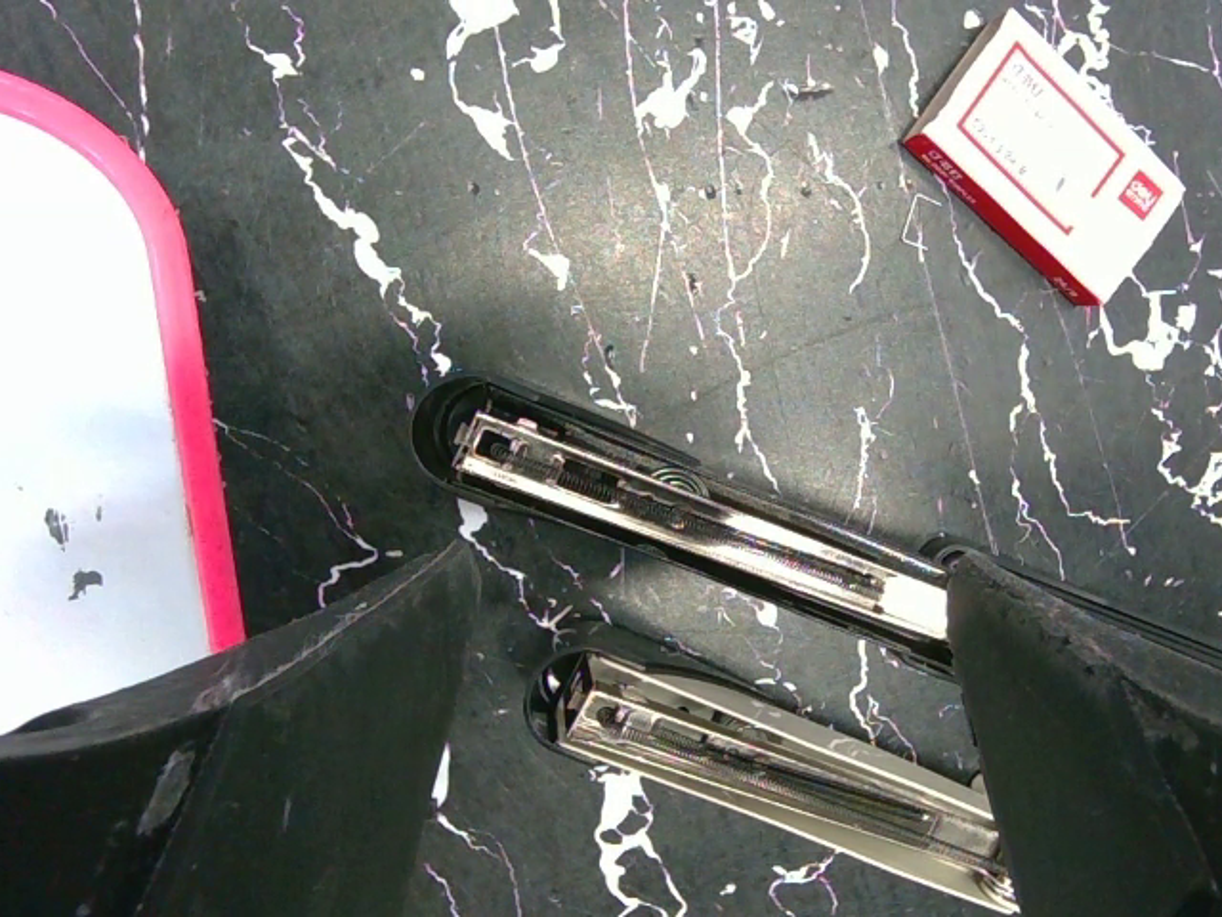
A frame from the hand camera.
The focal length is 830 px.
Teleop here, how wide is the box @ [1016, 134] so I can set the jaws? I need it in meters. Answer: 0.041 m
